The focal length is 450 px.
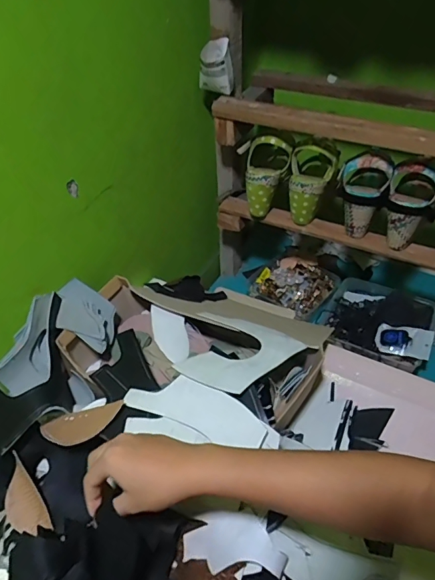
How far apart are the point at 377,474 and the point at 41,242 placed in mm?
493

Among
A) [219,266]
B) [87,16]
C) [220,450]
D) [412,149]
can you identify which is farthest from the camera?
[219,266]

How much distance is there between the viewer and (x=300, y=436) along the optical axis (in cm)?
62.7

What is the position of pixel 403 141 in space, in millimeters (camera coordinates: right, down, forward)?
(282, -225, 674)

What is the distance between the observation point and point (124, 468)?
0.393m

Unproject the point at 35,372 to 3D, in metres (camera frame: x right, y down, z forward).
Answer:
(-0.256, 0.116, 0.627)

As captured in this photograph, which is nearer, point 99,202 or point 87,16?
point 87,16

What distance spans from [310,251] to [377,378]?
53.5 cm

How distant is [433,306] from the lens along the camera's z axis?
903 millimetres

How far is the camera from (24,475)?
0.526 m

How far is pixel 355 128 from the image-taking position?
0.687 m

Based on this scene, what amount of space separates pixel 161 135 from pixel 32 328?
41.4 cm

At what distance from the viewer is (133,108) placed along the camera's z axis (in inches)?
28.47

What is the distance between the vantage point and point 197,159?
0.902m

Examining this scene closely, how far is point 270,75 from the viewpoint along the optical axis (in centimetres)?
87.7

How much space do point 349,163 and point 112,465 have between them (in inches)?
23.89

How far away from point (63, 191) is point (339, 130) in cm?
42.8

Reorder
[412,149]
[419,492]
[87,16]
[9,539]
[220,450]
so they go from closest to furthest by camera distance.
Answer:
[419,492] → [220,450] → [9,539] → [87,16] → [412,149]

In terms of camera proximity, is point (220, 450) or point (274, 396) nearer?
point (220, 450)

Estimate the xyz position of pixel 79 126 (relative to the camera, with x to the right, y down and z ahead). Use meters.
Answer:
(-0.195, -0.231, 0.630)

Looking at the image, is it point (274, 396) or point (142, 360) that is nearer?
point (274, 396)

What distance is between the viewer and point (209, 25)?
756 millimetres

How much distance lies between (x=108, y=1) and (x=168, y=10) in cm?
12.2
